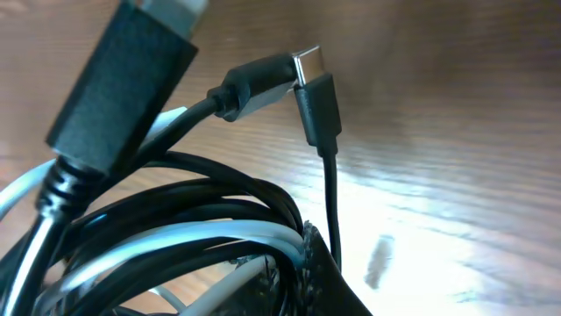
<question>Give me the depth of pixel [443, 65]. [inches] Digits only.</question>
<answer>5.4</answer>
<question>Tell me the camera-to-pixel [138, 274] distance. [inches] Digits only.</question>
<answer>3.1</answer>
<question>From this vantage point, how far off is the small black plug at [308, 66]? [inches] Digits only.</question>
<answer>4.5</answer>
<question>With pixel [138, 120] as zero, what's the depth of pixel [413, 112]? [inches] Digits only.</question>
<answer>3.3</answer>
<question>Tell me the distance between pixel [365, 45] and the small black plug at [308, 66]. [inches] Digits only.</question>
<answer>2.2</answer>
